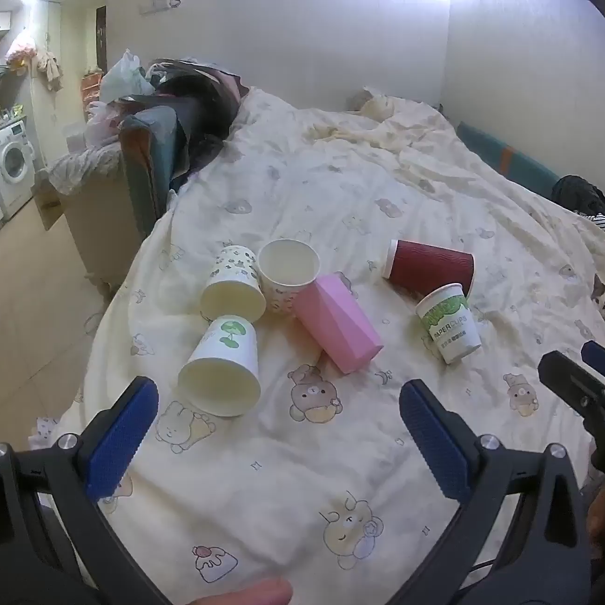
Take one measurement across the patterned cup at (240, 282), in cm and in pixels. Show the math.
True span ≈ 5.4 cm
Opposite edges: (206, 281), (259, 284)
Apparent span = √((259 − 206)² + (284 − 281)²) = 53 px
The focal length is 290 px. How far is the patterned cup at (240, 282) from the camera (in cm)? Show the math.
Depth = focal length × true span ÷ apparent span = 290 × 5.4 ÷ 53 = 29.5 cm
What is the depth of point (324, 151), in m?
0.852
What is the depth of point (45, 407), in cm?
65.5
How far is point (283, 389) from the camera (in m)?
0.274
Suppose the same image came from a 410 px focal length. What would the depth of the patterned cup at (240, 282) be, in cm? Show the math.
Depth = focal length × true span ÷ apparent span = 410 × 5.4 ÷ 53 = 41.8 cm
